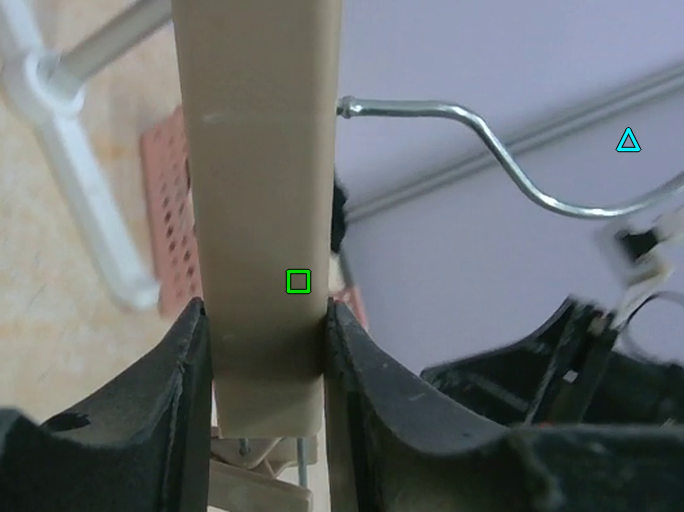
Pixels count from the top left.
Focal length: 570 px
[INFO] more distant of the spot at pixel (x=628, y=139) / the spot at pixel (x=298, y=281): the spot at pixel (x=628, y=139)
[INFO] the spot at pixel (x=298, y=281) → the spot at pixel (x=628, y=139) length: 943 mm
